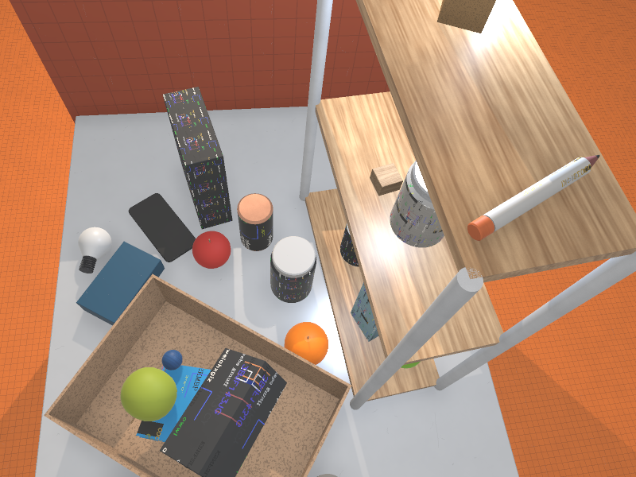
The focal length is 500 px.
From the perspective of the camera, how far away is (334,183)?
1.104m

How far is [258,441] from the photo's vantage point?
849mm

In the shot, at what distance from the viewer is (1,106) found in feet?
6.237

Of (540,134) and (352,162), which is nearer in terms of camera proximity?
(540,134)

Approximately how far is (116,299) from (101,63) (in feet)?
1.578

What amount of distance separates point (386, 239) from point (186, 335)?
1.437 ft

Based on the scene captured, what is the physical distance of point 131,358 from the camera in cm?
89.5

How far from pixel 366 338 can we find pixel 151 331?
0.398 metres

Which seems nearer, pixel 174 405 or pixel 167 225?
pixel 174 405

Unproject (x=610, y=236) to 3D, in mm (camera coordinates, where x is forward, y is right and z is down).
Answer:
(403, 237, -2)

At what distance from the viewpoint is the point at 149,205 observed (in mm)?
1032

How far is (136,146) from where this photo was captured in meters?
1.106

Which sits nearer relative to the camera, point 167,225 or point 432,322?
point 432,322

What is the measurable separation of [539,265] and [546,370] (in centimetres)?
140.3

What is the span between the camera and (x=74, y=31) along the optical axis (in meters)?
0.935

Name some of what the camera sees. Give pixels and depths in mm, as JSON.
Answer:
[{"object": "marker", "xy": [530, 197], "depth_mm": 395}, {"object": "box", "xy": [199, 156], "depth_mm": 837}, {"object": "block", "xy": [385, 179], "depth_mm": 726}, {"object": "ball", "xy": [172, 359], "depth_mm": 819}]

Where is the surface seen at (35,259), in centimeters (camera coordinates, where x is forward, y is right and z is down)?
(163.5, -92.5, 6.9)

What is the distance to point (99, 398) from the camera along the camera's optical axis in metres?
0.860
